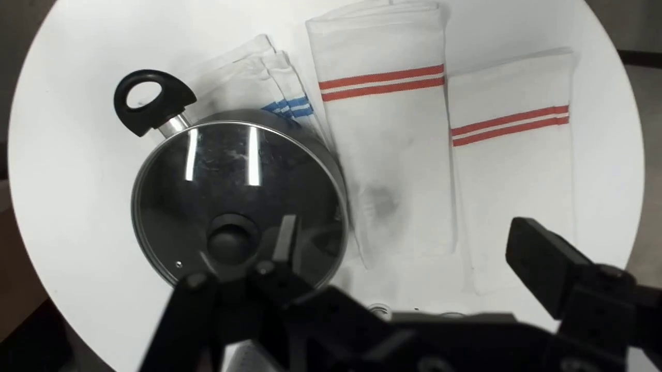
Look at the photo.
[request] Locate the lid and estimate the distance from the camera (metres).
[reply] (222, 175), 0.405 m
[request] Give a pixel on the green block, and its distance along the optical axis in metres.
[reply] This photo doesn't show any green block.
